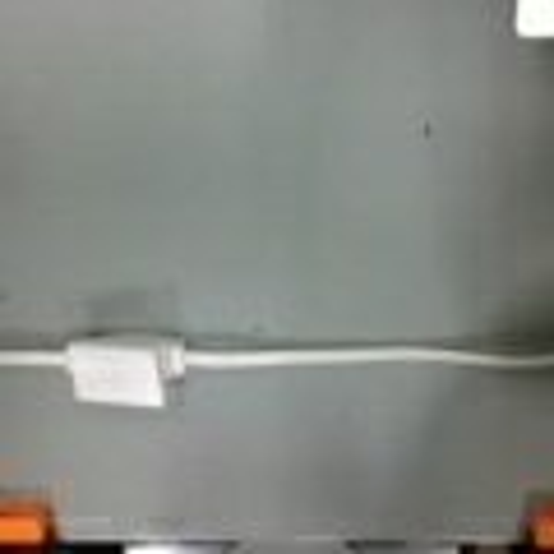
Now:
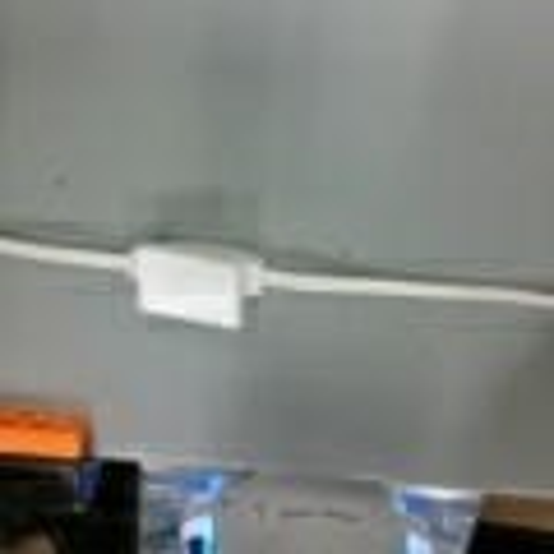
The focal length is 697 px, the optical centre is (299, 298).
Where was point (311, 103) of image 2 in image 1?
[206, 206]
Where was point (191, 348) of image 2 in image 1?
[134, 429]
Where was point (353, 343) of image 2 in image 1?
[279, 411]
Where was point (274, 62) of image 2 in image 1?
[170, 176]
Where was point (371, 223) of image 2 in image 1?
[276, 302]
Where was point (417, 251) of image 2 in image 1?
[321, 322]
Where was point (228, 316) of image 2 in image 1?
[153, 396]
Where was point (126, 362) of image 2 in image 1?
[78, 447]
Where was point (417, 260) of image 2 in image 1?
[322, 331]
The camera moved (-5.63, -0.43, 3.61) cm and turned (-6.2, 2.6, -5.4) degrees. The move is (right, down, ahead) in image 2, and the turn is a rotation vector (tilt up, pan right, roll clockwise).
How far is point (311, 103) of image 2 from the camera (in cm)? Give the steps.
Match in image 1: (206, 206)
Lens distortion: small
Without the rotation = (206, 206) rotated by (6.2, -2.6, 5.4) degrees = (184, 117)
Shift in x = 184 − 311 = -127 px
Pixels from centre = 184 − 299 = -115 px
Depth = (focal length × move right − pixels from centre × move ahead) ÷ shift = (697 × (-5.63) − (-115) × 3.61) ÷ (-127) = (-3924.11 − (-415.15)) ÷ (-127) = -3508.96 ÷ (-127) = 27.6 cm
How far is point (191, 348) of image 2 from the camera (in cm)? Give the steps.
Match in image 1: (134, 429)
Lens distortion: small
Without the rotation = (134, 429) rotated by (6.2, -2.6, 5.4) degrees = (95, 336)
Shift in x = 95 − 191 = -96 px
Pixels from centre = 95 − 299 = -204 px
Depth = (focal length × move right − pixels from centre × move ahead) ÷ shift = (697 × (-5.63) − (-204) × 3.61) ÷ (-96) = (-3924.11 − (-736.44)) ÷ (-96) = -3187.67 ÷ (-96) = 33.2 cm
